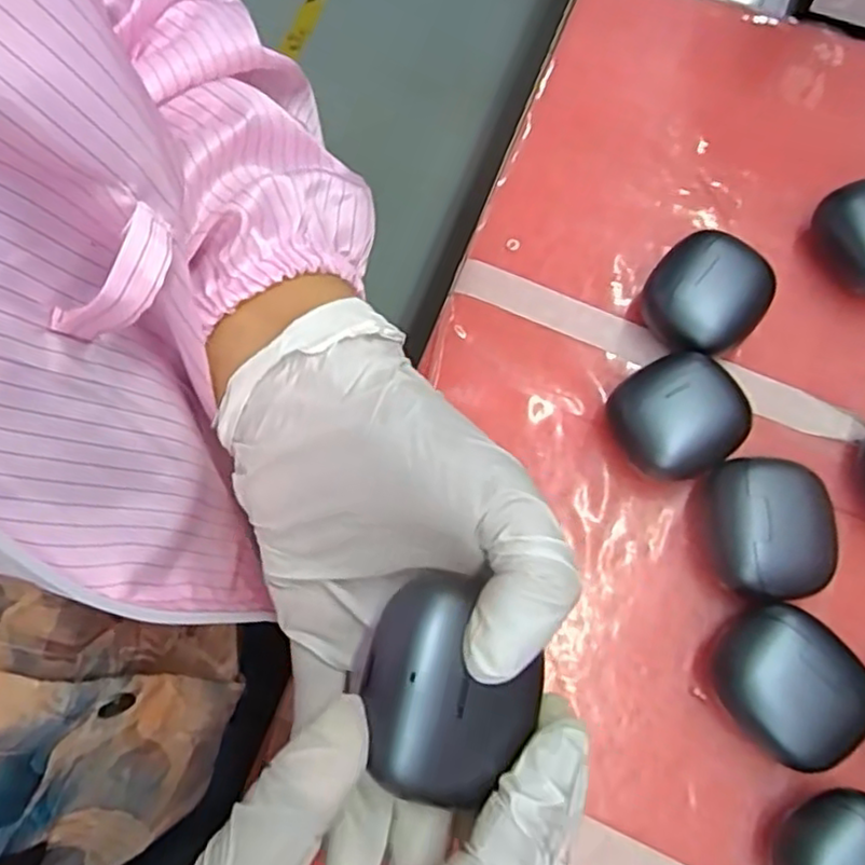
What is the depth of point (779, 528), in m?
0.28
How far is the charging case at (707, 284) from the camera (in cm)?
32.6
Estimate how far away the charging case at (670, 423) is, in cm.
30.8
